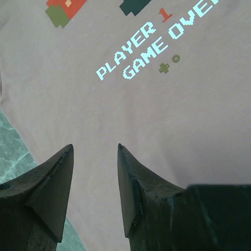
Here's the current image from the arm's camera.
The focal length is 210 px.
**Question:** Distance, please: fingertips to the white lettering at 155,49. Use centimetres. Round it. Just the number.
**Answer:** 13

